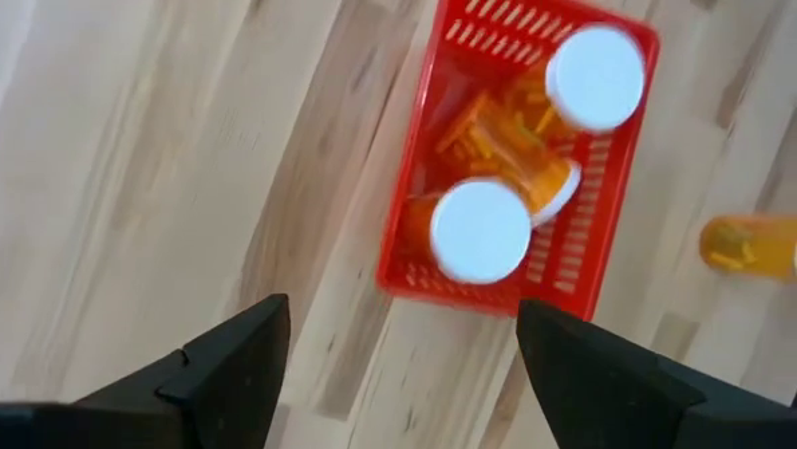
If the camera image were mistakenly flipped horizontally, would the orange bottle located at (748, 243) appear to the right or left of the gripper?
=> left
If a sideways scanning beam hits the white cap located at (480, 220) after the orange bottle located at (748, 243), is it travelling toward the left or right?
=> left
